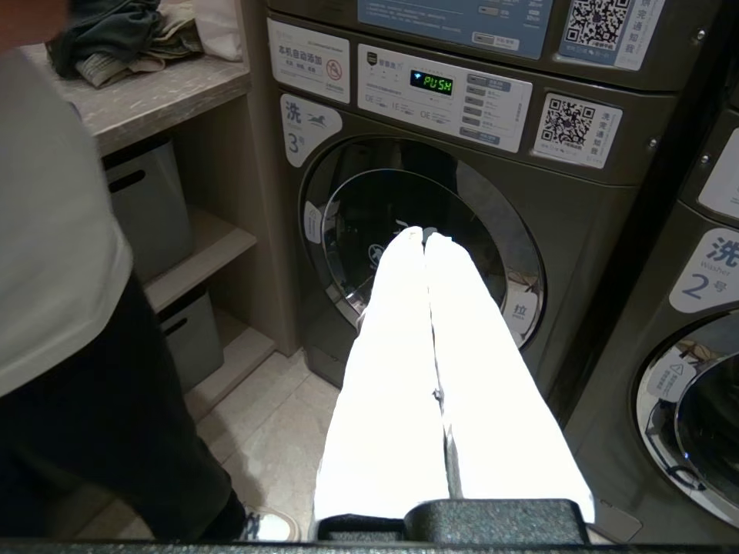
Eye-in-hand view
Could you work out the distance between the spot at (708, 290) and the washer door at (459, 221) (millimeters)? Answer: about 400 mm
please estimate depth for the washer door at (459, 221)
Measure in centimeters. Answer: about 91.0 cm
